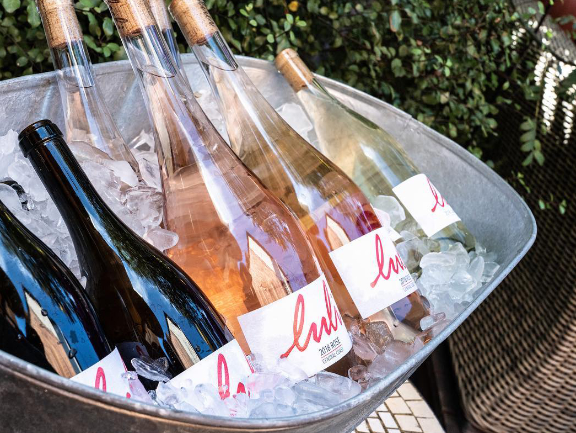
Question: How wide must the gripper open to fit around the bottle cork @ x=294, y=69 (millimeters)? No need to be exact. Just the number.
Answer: 23

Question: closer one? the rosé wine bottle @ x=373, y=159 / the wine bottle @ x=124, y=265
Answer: wine bottle

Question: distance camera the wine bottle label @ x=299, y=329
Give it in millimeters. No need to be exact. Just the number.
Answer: 549

